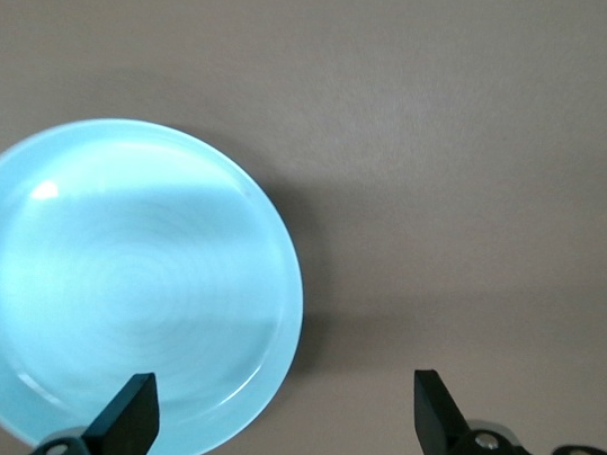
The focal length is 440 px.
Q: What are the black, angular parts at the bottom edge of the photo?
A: Gripper fingers
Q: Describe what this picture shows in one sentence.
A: A shiny light blue plate rests on a plain greyish-brown surface, with two black gripper fingers visible at the bottom edge.
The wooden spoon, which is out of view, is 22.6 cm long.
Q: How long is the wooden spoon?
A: The wooden spoon is 22.6 cm long.
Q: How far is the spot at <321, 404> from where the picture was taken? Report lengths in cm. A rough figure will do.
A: 25
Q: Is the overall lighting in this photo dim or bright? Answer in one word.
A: Dim
